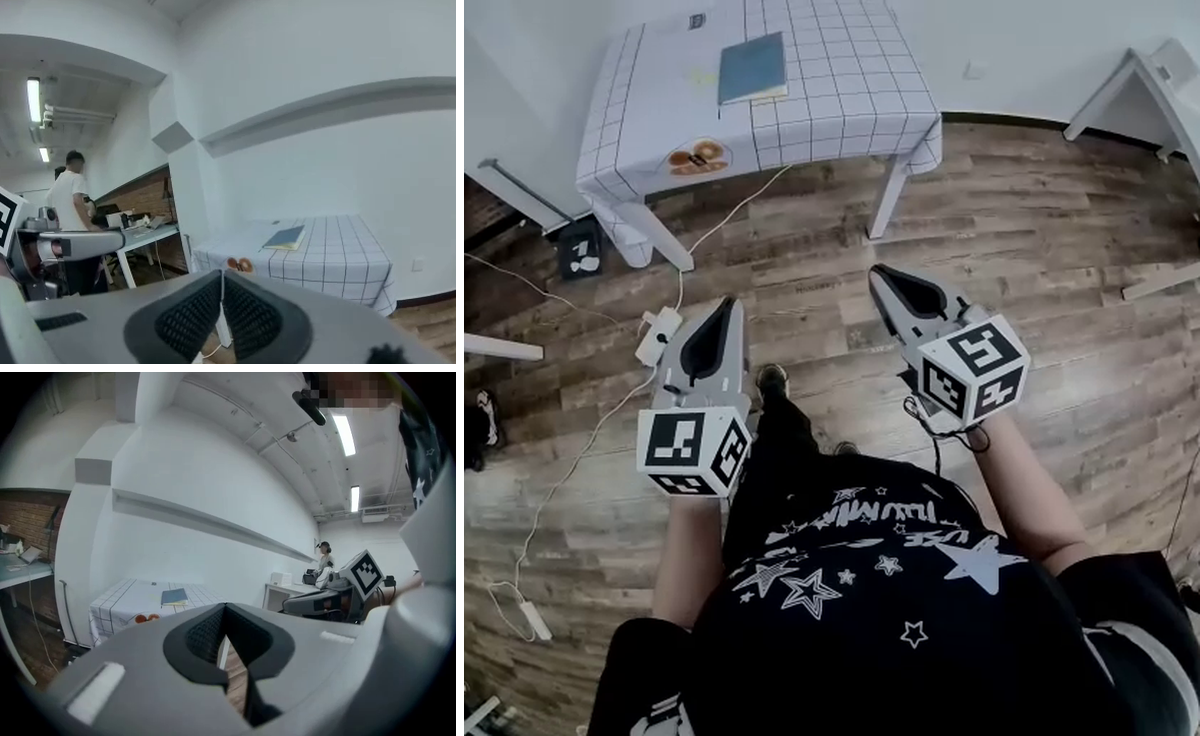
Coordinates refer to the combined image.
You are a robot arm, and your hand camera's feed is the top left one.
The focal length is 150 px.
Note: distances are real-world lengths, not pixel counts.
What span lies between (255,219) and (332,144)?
75.2cm

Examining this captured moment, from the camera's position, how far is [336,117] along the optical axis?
0.82 meters

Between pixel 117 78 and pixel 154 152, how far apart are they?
64.73 inches

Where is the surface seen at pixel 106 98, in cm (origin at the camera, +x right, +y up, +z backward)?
(-229.6, 162.5, -229.8)

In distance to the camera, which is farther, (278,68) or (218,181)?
(218,181)

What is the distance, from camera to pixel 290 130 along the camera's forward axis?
3.233ft

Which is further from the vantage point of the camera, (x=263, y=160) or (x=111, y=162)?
(x=111, y=162)

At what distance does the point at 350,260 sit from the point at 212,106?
4.053 ft

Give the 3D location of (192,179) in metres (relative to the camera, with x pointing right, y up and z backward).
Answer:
(-0.298, 0.023, -1.249)

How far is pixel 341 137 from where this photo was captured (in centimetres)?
81.3

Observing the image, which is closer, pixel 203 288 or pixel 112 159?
pixel 203 288

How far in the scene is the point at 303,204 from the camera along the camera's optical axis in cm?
96.6

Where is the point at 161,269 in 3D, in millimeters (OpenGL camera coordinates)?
(-968, -1266, -1911)

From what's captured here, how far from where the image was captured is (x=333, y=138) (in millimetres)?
842

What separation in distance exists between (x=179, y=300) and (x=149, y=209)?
2.29 meters

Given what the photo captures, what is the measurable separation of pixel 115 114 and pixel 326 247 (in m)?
3.58

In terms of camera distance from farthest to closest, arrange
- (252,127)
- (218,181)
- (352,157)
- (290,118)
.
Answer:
(218,181) → (252,127) → (290,118) → (352,157)

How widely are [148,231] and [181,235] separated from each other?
0.33 meters

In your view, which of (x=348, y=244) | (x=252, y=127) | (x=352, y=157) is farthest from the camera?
(x=252, y=127)

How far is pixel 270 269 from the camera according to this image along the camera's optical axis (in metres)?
0.49

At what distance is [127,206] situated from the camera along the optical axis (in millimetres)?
2481

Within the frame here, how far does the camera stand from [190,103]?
124.0cm

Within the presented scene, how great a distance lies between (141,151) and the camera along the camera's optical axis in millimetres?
1858
